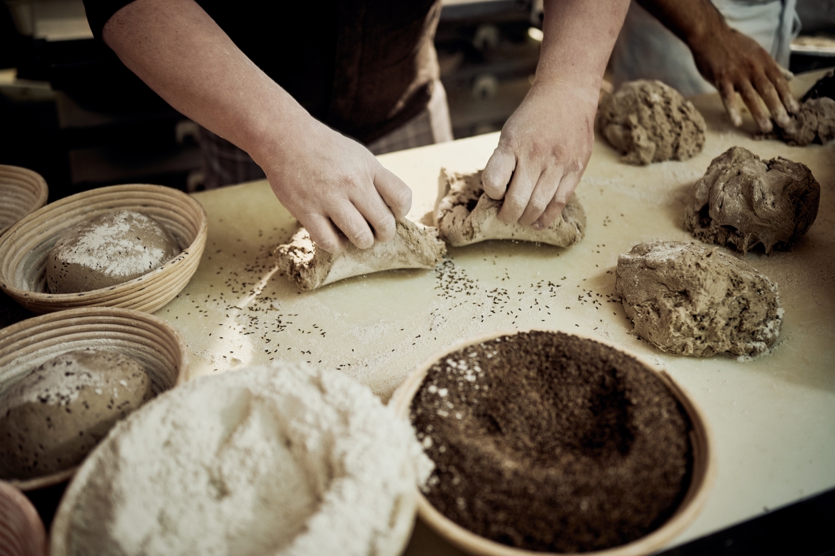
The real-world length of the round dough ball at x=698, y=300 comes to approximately 14.5 centimeters.
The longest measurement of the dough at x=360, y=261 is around 16.0 centimeters.
